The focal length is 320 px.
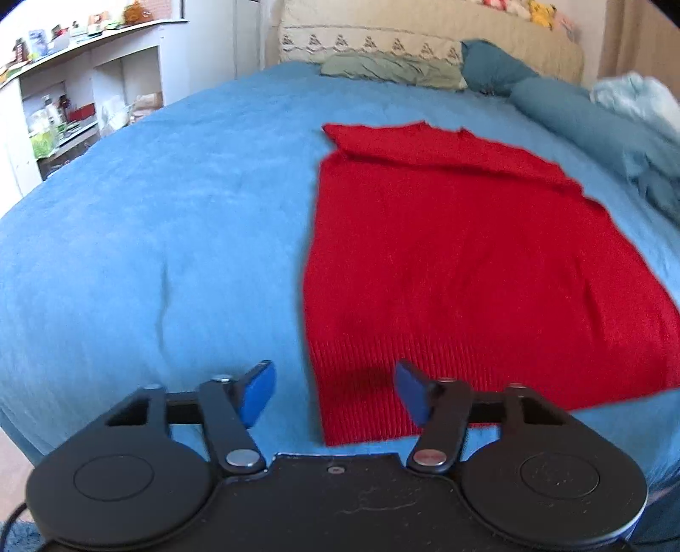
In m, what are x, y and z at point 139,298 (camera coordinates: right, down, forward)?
(-0.145, 0.004, 0.199)

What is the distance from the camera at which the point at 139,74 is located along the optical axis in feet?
2.59

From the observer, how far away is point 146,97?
80.1cm

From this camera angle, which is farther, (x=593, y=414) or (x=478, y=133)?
(x=478, y=133)

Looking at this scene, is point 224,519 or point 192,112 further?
point 192,112

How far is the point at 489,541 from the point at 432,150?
484mm

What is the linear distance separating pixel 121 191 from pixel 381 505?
406mm

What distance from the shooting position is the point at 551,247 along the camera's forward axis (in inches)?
10.84

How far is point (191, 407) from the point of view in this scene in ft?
0.28

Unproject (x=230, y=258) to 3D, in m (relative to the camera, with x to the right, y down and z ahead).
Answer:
(-0.083, -0.028, 0.234)

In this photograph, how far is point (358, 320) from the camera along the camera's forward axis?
0.20m

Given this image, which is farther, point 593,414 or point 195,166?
point 195,166

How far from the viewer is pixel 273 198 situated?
303mm

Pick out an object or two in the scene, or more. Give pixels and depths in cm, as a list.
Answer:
- green pillow (391, 68): 111.1 cm
- blue bedsheet (148, 237): 24.6 cm
- red knit garment (446, 263): 24.7 cm
- quilted headboard (425, 30): 122.0 cm

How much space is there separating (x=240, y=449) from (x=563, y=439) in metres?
0.08

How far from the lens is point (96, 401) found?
0.14m

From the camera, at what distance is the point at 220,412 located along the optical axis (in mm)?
79

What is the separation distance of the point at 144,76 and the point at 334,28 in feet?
3.52
